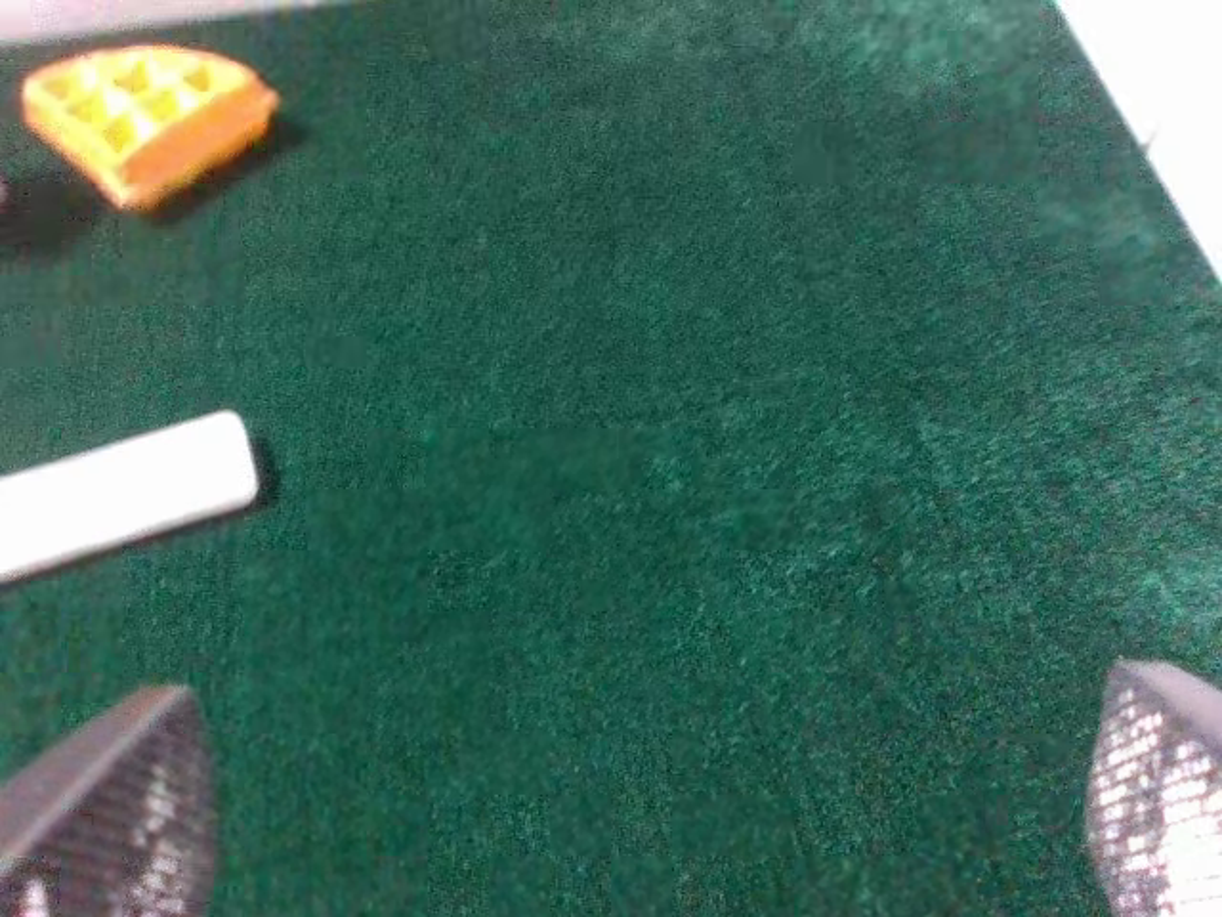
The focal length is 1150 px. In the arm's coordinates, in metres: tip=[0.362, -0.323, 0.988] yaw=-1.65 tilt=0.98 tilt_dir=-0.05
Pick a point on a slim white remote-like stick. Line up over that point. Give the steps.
Slim white remote-like stick: at (117, 495)
Where the gripper would land: below the picture
Gap right in the picture ≈ -0.201 m
Gap up in the picture ≈ 0.198 m
Picture right, in the arm's axes = (cos(yaw), sin(yaw)) = (cos(-1.65), sin(-1.65)) = (-0.079, -0.997)
Picture up, in the arm's axes = (-sin(yaw), cos(yaw)) = (0.997, -0.079)
Move = gap right · picture right + gap up · picture up = -0.201 · (-0.079, -0.997) + 0.198 · (0.997, -0.079) = (0.213, 0.185) m
Goal = tip + move = (0.362, -0.323) + (0.213, 0.185) = (0.575, -0.138) m
Distance to move = √(0.213² + 0.185²) = 0.282 m
Already lined up (within 0.02 m)? 0.282 ≥ 0.02, so no
